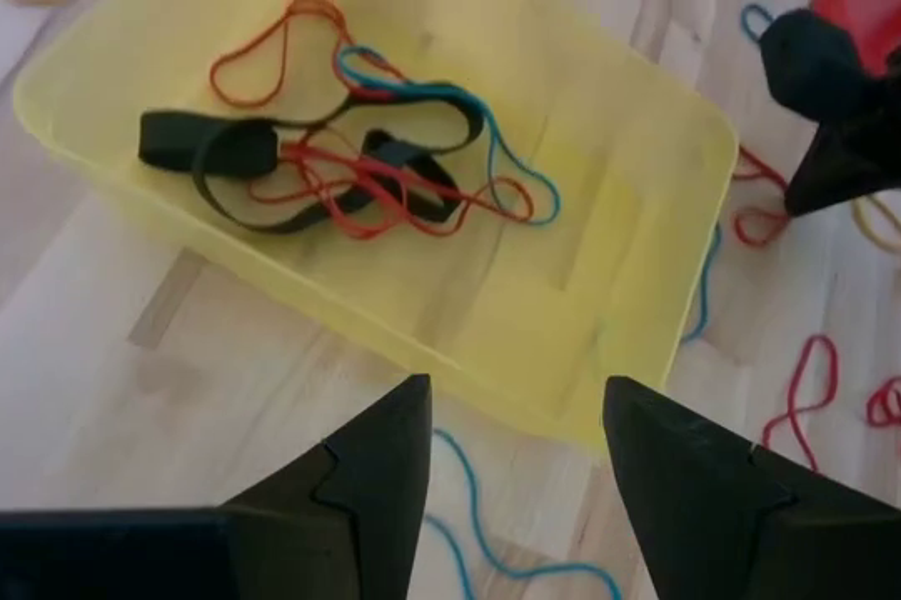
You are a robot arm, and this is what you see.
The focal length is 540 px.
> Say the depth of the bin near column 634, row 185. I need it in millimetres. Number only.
327
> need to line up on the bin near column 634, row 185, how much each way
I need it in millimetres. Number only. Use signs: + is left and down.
-88, -12
